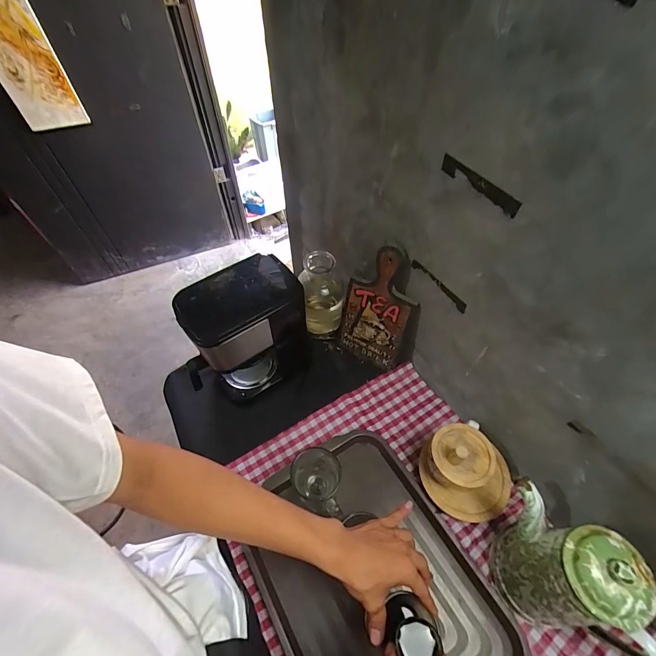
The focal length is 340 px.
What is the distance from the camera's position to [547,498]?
55.9 centimetres

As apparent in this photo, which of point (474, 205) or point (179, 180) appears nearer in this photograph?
point (474, 205)

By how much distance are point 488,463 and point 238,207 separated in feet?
5.107

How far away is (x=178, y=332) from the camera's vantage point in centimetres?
153.3

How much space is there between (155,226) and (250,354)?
1.209 metres

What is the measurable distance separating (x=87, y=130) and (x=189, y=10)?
1.948 feet

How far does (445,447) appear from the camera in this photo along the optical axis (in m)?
0.553

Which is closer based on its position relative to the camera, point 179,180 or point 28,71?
point 28,71

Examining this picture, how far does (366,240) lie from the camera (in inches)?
26.87

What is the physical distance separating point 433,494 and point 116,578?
0.489m

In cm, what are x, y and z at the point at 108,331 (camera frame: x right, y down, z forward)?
(-98.4, 1.5, 153.1)

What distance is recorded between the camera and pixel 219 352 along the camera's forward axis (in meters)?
0.529

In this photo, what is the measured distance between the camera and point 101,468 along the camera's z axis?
0.282 meters

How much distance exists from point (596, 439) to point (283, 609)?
0.511m

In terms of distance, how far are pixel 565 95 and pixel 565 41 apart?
1.57 inches

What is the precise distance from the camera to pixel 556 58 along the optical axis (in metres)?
0.293

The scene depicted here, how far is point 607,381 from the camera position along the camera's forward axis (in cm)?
38.6

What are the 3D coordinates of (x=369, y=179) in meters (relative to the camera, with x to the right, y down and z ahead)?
(0.066, -0.239, 0.550)

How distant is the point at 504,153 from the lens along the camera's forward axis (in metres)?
0.373

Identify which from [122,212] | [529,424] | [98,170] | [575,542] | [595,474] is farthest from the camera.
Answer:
[122,212]

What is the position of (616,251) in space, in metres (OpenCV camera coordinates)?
(0.270, -0.072, 0.319)

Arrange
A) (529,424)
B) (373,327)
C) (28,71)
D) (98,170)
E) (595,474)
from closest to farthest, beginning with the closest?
(595,474) < (529,424) < (373,327) < (28,71) < (98,170)

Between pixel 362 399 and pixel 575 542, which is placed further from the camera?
pixel 362 399
